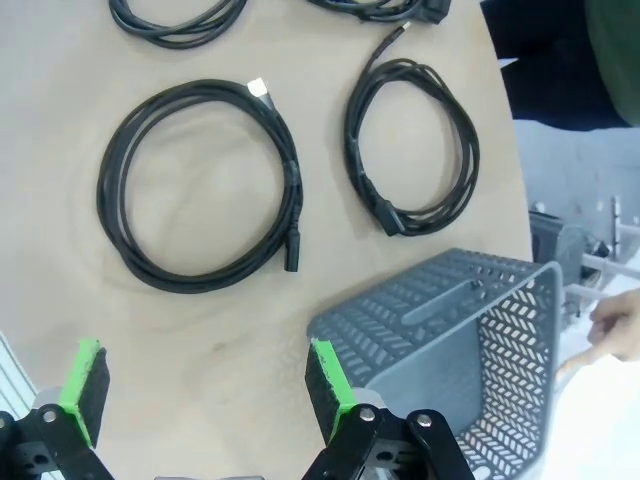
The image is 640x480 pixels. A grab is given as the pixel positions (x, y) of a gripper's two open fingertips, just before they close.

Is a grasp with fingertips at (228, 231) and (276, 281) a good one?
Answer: Yes

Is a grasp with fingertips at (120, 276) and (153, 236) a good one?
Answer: Yes

